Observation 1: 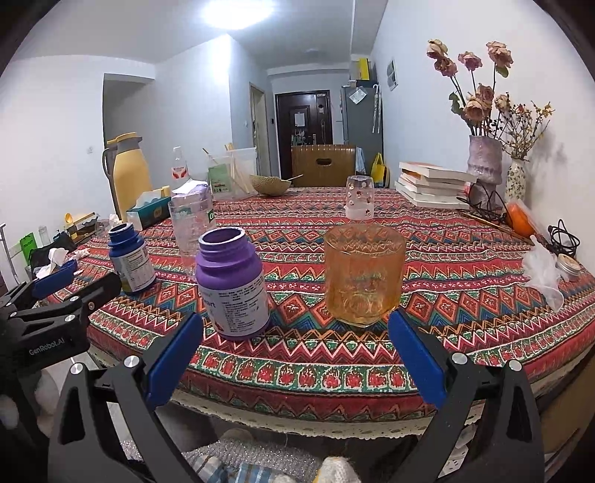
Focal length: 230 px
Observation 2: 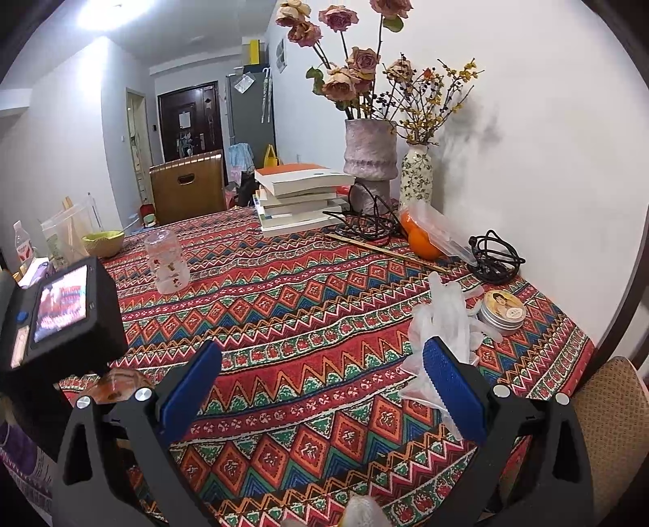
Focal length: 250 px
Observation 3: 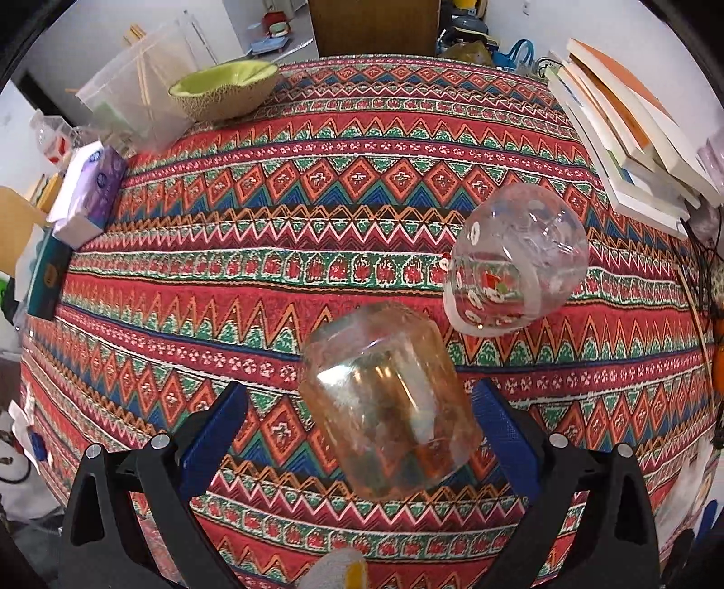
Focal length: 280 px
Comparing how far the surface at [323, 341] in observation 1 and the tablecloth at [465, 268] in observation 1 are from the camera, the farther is the tablecloth at [465, 268] in observation 1.
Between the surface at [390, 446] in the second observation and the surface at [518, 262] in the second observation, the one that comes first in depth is the surface at [390, 446] in the second observation.
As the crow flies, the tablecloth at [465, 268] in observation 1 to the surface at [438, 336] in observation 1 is 0.17 m.
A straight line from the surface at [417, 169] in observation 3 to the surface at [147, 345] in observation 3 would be 0.46 m long.
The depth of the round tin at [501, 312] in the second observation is 0.25 m.
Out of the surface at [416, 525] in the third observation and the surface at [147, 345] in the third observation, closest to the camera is the surface at [416, 525] in the third observation.
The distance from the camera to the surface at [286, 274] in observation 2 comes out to 0.39 m.
